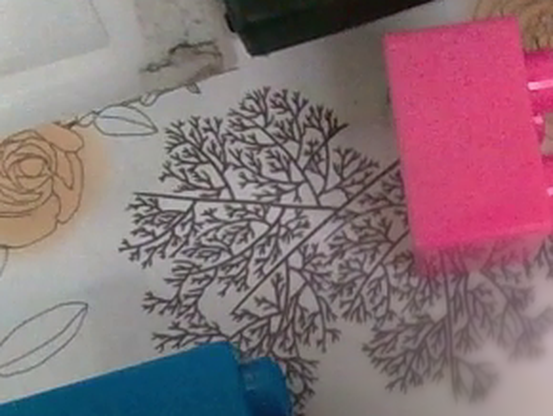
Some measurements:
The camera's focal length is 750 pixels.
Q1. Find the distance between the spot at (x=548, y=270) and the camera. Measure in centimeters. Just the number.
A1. 12.4

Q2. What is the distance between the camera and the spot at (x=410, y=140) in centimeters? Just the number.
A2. 10.2

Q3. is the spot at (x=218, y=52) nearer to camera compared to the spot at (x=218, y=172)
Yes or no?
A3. yes

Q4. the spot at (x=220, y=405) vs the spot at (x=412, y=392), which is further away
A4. spot at (x=412, y=392)

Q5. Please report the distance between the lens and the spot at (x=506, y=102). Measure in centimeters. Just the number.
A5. 10.0

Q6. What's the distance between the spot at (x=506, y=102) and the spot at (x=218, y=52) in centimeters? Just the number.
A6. 4.2

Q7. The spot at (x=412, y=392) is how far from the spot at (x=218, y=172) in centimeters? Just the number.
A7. 5.3

